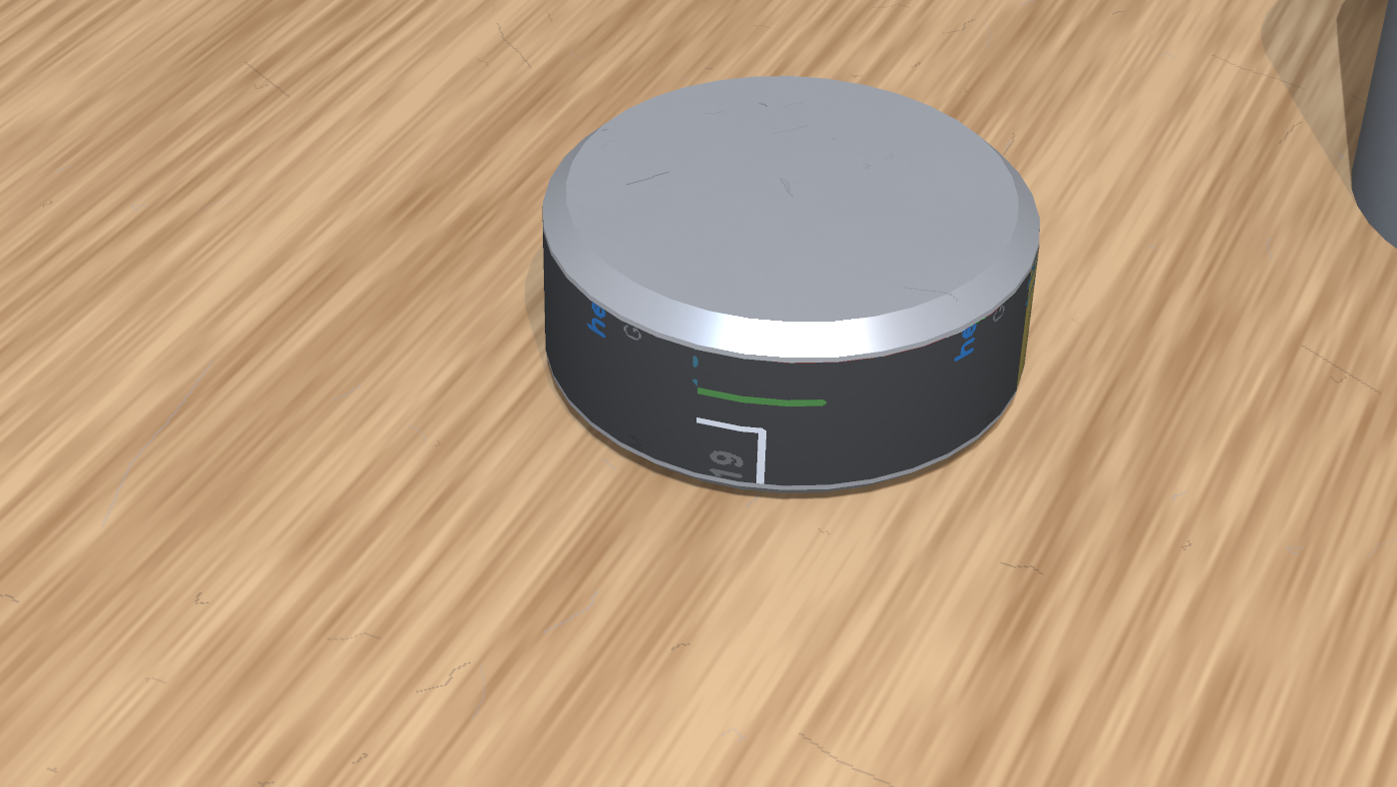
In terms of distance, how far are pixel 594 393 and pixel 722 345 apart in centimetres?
3.2

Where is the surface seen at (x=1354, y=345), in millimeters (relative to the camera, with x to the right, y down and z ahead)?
(119, -9, 442)

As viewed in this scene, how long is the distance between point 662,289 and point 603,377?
2.1 centimetres

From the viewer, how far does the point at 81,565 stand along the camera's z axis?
0.388 meters

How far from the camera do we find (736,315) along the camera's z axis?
385 mm

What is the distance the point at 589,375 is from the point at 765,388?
0.113 feet

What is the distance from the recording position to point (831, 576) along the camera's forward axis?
15.32 inches

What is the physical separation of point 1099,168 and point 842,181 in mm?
91

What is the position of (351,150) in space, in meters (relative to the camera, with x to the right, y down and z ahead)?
(-0.069, -0.049, 0.488)

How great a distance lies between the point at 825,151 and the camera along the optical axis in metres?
0.425

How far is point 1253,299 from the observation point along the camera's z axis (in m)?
0.453

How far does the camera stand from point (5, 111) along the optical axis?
497 millimetres

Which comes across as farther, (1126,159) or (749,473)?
(1126,159)

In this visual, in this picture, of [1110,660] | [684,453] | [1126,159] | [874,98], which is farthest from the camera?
[1126,159]

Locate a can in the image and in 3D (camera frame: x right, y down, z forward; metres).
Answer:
(788, 283), at (0.015, -0.018, 0.393)

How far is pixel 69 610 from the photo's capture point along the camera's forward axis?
14.93 inches

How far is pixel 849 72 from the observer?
516 millimetres

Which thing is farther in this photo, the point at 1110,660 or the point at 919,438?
the point at 919,438
